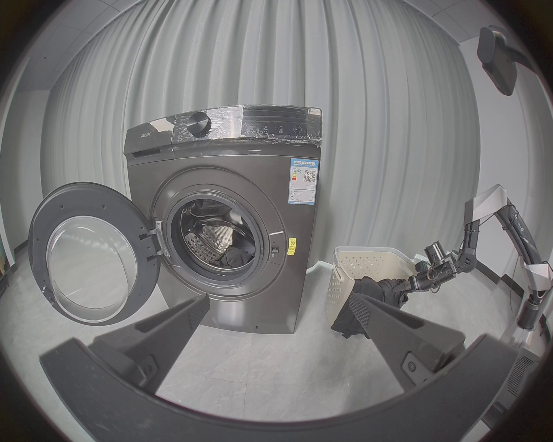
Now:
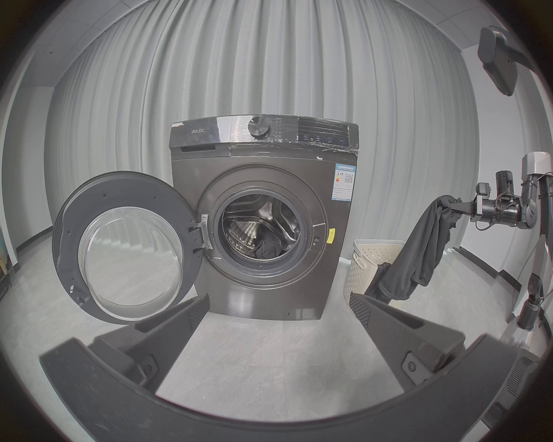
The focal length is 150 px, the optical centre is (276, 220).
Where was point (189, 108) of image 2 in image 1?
[166, 109]
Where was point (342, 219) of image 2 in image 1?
[303, 227]
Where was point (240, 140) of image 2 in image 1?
[182, 140]
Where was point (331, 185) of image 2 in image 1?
[287, 185]
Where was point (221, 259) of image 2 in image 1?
[180, 267]
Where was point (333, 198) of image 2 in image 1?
[291, 201]
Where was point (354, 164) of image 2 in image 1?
[319, 159]
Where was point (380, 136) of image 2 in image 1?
[370, 130]
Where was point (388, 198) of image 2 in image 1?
[379, 198]
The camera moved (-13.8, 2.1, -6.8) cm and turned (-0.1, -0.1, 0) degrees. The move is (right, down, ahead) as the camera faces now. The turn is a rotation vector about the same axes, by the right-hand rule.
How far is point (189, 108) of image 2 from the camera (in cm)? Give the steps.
Match in image 1: (166, 109)
Lens distortion: too large to triangulate
Depth by eye ~ 74.5 cm
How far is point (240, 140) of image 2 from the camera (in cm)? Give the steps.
Match in image 1: (182, 140)
Lens distortion: too large to triangulate
Depth by eye ~ 37.9 cm
